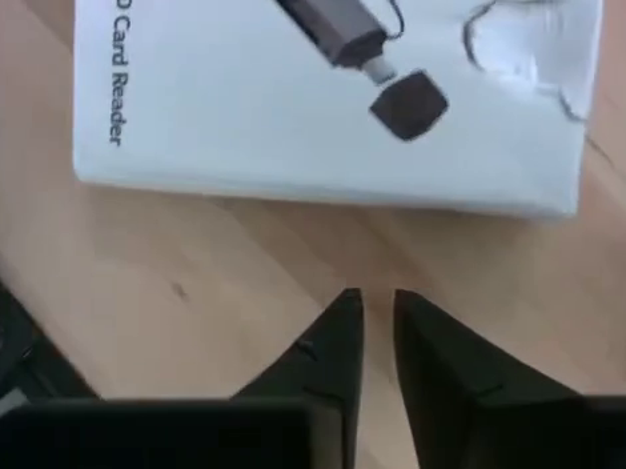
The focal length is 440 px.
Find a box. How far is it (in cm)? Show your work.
Pixel: (318, 108)
Endpoints: (73, 108), (590, 108)
Apparent size = 590 - 73 = 517 px
Physical size ≈ 10.0 cm
Depth = focal length * physical size / apparent size = 440 * 10.0 / 517 = 8.5 cm
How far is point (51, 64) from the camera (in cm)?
10.9
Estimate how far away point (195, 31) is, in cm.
8.4
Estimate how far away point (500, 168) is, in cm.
7.7
